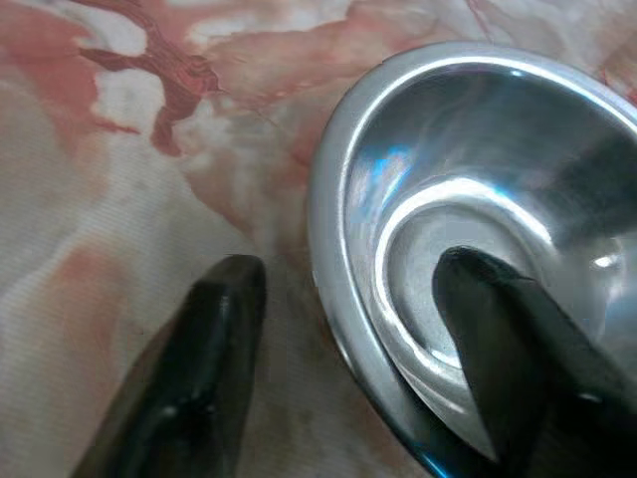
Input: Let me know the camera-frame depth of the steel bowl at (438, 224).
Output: 0.141m
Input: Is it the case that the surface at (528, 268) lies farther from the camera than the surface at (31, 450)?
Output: yep
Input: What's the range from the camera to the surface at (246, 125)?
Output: 0.140m
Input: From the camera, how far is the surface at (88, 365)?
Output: 0.094m
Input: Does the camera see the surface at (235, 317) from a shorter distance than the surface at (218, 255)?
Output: yep
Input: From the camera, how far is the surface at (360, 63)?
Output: 0.180m
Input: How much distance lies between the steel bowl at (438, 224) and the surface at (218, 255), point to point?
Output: 0.075m
